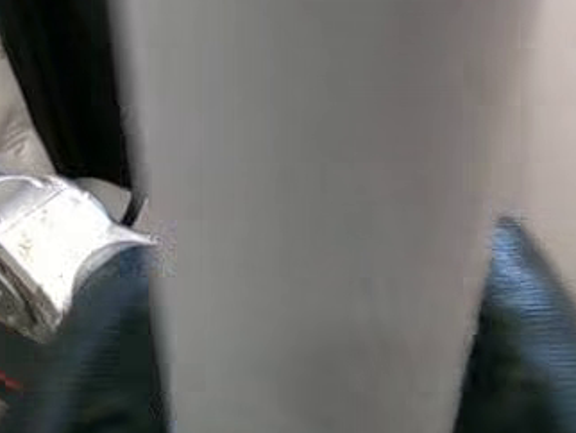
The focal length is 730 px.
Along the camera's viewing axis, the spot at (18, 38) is 931 millimetres out.
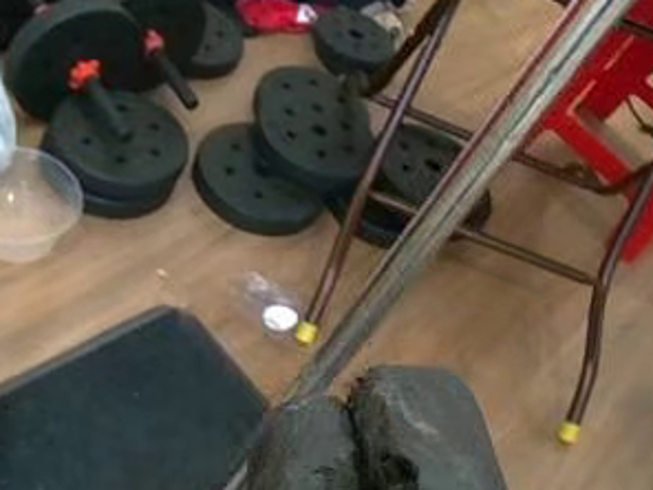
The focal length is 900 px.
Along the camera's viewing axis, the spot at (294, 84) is 1395 millimetres out.
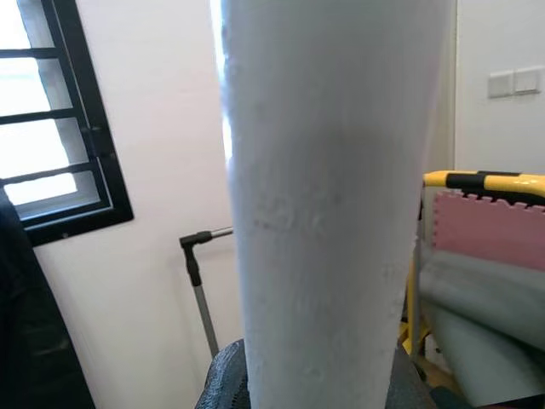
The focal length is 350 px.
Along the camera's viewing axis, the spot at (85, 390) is 809 millimetres out.
